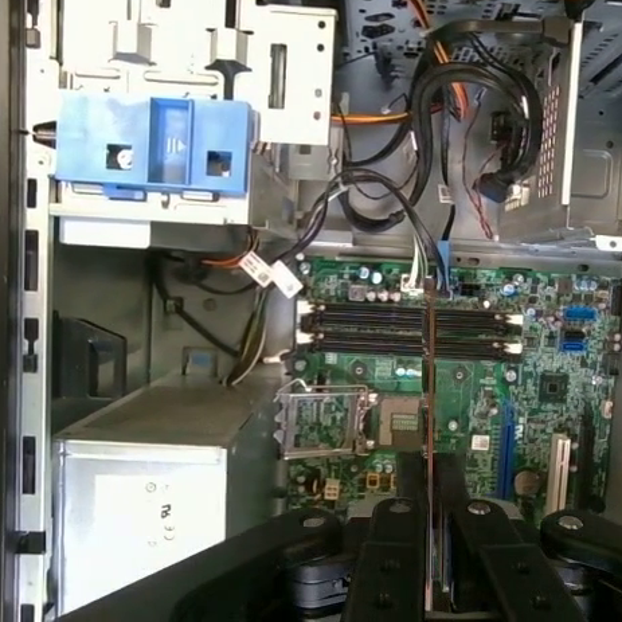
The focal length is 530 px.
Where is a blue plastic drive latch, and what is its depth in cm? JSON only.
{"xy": [128, 144], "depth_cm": 22.6}
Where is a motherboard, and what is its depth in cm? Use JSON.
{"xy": [528, 347], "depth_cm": 39.5}
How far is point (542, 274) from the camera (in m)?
0.39
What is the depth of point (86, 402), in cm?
27.9
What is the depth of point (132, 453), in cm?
24.9
